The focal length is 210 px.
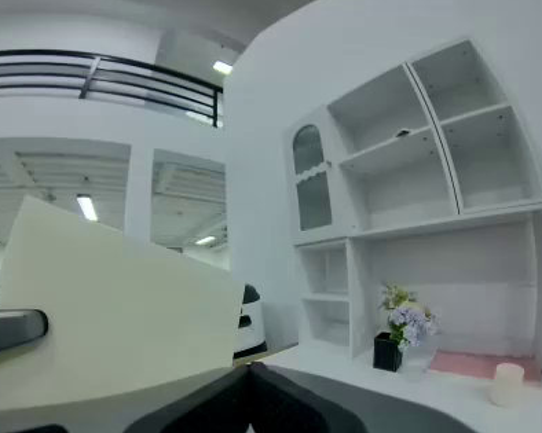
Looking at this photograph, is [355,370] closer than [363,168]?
Yes

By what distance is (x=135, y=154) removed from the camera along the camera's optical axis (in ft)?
5.35

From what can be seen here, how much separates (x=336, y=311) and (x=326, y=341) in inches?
7.00

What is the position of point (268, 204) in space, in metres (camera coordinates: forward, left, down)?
(1.587, 0.015, -0.095)

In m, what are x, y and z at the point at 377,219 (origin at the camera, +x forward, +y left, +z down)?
(0.950, -0.507, 0.000)

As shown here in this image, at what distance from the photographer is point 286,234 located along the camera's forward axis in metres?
1.40

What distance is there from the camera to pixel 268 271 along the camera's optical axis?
1494 mm

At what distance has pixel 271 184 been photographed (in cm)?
159.3

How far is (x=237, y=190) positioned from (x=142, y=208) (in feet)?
2.84

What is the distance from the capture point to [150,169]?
1.69m

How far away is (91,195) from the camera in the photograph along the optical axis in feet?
8.66

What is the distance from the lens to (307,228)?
0.95 metres

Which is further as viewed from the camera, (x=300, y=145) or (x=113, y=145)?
(x=113, y=145)

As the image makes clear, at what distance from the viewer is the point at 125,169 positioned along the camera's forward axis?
2.34m

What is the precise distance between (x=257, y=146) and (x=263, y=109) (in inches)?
13.64

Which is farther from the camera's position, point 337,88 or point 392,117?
point 337,88

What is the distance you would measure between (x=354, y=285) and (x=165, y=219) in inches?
165.42
